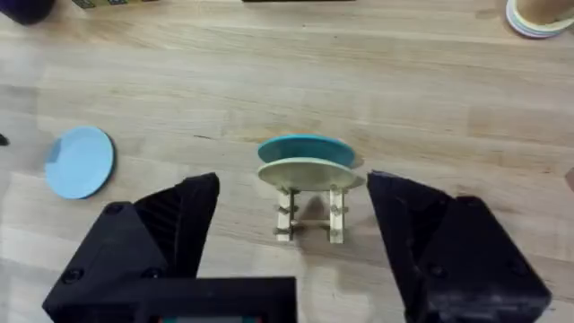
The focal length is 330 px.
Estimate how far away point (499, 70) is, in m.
0.436
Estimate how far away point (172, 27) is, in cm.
53.9
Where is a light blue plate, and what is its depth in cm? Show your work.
Pixel: (78, 165)
Edge pixels: (52, 189), (106, 135)
Apparent span = sqrt((106 - 52)^2 + (189 - 135)^2) = 76 px
True span: about 11.7 cm
Distance from the camera = focal length * true span / apparent span = 330 * 11.7 / 76 = 50.8 cm
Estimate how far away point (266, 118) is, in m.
0.477
